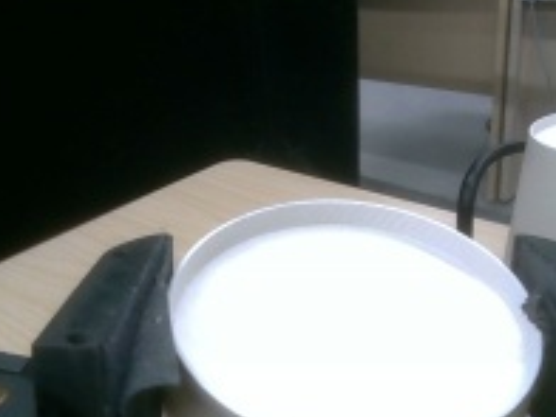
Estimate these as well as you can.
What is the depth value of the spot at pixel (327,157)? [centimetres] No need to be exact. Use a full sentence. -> The distance between the lens and the spot at pixel (327,157) is 156 cm.
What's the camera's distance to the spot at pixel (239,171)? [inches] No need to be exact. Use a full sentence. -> Seen from the camera, the spot at pixel (239,171) lies at a depth of 24 in.
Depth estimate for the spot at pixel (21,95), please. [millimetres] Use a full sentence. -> The spot at pixel (21,95) appears at a camera distance of 1118 mm.
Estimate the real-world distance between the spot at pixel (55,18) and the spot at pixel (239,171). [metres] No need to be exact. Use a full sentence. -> The distance separating the spot at pixel (55,18) and the spot at pixel (239,171) is roughly 0.71 m.
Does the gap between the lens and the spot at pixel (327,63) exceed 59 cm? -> Yes
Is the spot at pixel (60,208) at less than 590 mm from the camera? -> No
